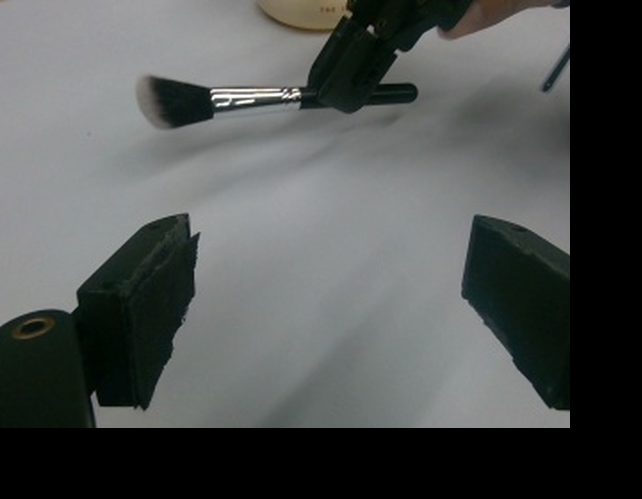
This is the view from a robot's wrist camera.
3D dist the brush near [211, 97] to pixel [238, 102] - 0.014 metres
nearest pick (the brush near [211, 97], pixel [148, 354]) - pixel [148, 354]
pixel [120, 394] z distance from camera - 0.070 metres
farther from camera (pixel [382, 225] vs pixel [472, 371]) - pixel [382, 225]
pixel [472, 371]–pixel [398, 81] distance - 0.205 metres
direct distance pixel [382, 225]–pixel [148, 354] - 0.152 metres
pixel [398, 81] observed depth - 0.282 metres
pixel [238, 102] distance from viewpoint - 0.200 metres
